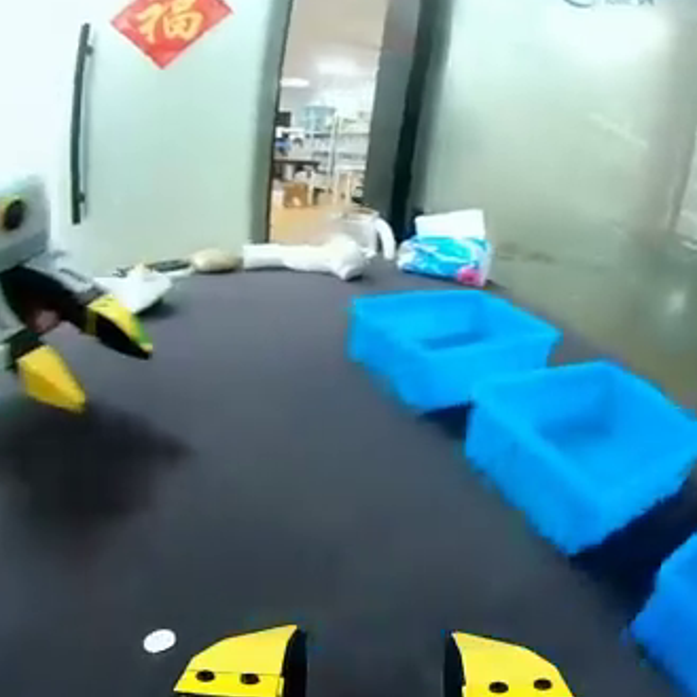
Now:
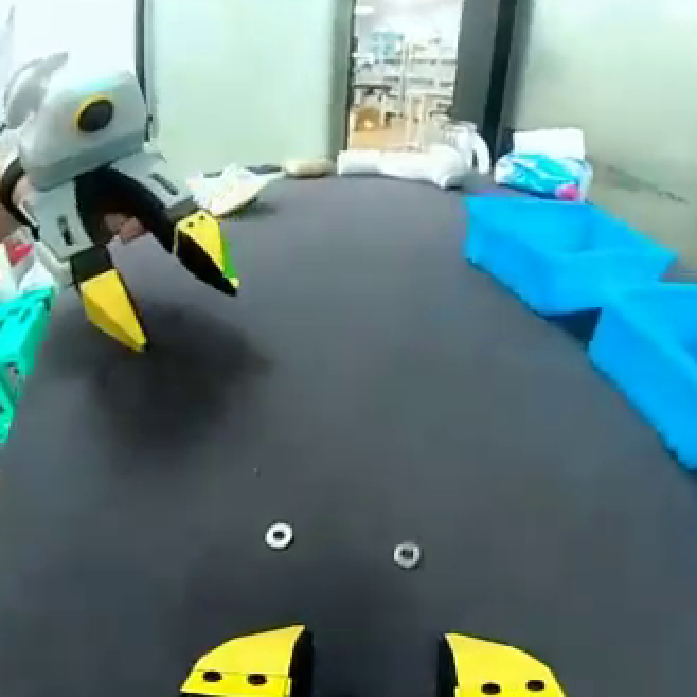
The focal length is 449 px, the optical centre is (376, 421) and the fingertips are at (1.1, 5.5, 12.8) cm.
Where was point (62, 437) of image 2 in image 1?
out of view
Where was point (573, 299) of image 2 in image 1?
[447, 395]
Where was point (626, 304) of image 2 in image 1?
[494, 400]
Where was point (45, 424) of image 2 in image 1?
out of view
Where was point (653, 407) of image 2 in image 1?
[526, 499]
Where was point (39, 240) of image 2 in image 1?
out of view
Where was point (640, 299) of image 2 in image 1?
[512, 393]
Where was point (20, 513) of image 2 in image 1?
out of view
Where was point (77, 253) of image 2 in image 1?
[10, 336]
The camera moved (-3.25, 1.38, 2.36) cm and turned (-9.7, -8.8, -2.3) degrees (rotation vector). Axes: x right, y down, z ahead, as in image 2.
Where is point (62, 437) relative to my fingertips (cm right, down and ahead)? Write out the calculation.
Same point in image 1: out of view, so can't triangulate
Depth by eye ~ 19.2 cm
Right of the camera ~ -16.3 cm
Down from the camera ~ 0.8 cm
From the fingertips = (right, down, depth) - fingertips = (-16.3, 0.8, 19.2) - (1.1, 5.5, 12.8) = (-17.4, -4.7, 6.4) cm
If I closed now, would that point be between the fingertips? no
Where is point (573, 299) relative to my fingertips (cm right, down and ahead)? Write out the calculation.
Same point in image 1: (447, 395)
Lens distortion: too large to triangulate
Depth by eye ~ 29.8 cm
Right of the camera ~ 14.4 cm
Down from the camera ~ -8.9 cm
From the fingertips = (right, down, depth) - fingertips = (14.4, -8.9, 29.8) - (1.1, 5.5, 12.8) = (13.3, -14.4, 17.0) cm
If I closed now, would that point be between the fingertips? no
